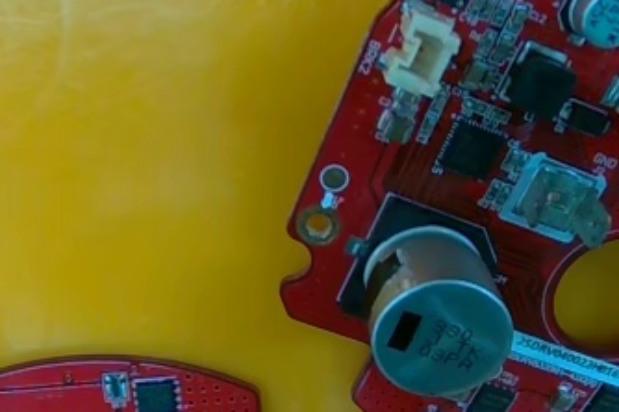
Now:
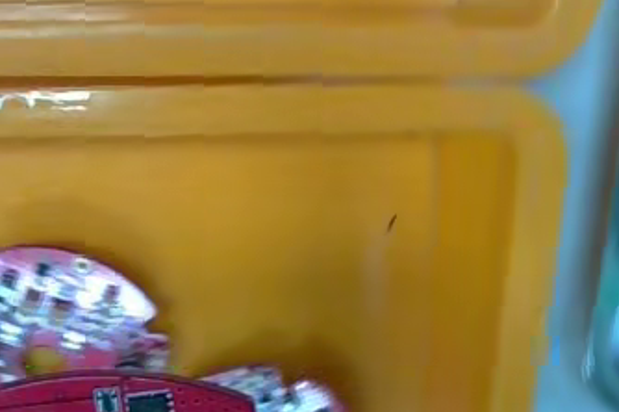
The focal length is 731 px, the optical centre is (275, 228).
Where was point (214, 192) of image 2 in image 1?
out of view
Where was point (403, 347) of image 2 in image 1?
out of view
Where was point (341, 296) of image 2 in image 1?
out of view
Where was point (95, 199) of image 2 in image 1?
out of view
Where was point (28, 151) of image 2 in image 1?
out of view
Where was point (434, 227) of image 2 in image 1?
out of view
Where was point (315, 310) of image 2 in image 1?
out of view
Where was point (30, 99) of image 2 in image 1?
out of view
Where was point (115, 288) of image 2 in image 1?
out of view
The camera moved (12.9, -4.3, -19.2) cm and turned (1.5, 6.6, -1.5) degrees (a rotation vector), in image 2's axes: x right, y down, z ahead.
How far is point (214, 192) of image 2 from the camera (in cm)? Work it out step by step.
Same point in image 1: out of view, so can't triangulate
Depth by eye ≈ 28.9 cm
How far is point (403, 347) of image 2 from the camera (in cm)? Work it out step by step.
Same point in image 1: out of view, so can't triangulate
Depth by eye ≈ 32.1 cm
